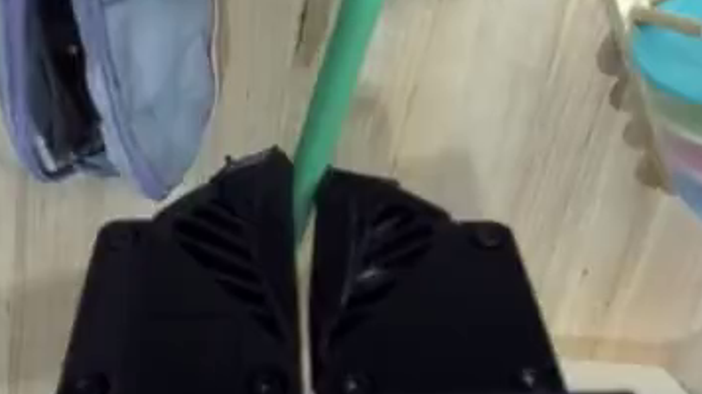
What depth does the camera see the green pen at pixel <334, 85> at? 190 millimeters.
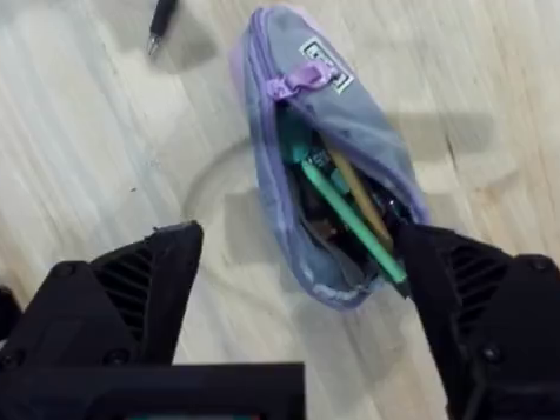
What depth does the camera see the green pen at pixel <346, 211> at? 317 millimeters.
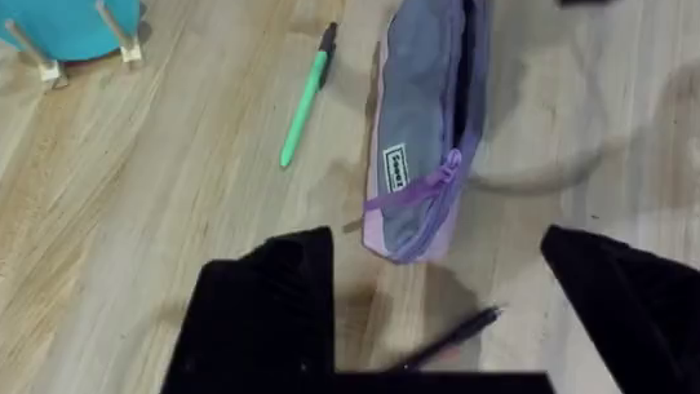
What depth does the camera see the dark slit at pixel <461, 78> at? 341 millimeters.
